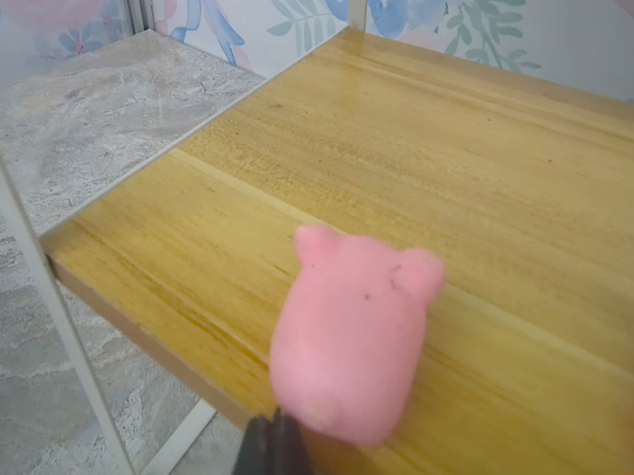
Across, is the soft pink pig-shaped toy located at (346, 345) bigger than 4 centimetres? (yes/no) No
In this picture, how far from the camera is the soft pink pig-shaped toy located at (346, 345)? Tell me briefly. It's roughly 8.7 centimetres from the lens.
